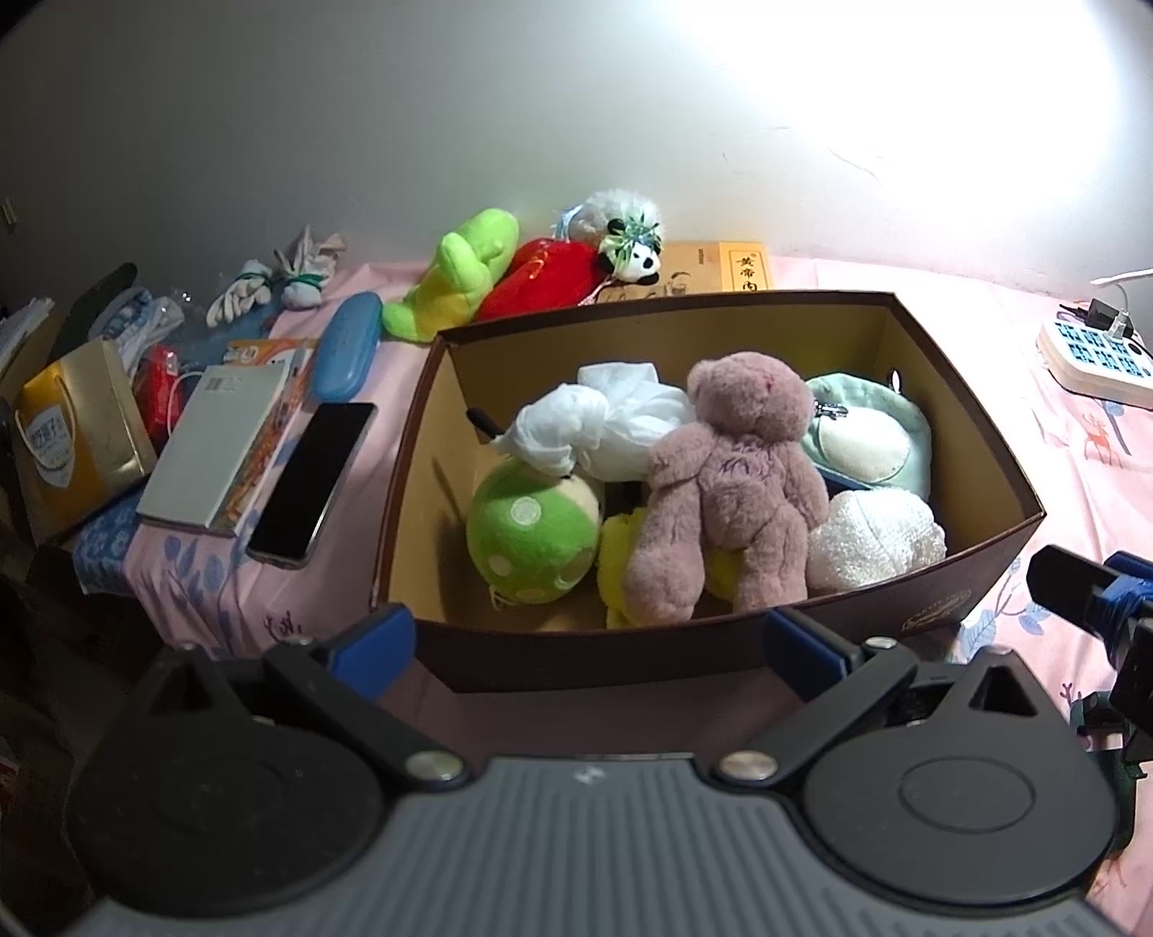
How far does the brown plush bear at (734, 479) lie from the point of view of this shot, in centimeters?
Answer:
26.1
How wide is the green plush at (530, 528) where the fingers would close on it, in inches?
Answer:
2.8
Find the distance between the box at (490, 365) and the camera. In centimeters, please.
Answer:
36.4
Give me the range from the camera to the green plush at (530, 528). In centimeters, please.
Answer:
27.0
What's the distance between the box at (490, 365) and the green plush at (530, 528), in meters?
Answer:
0.146
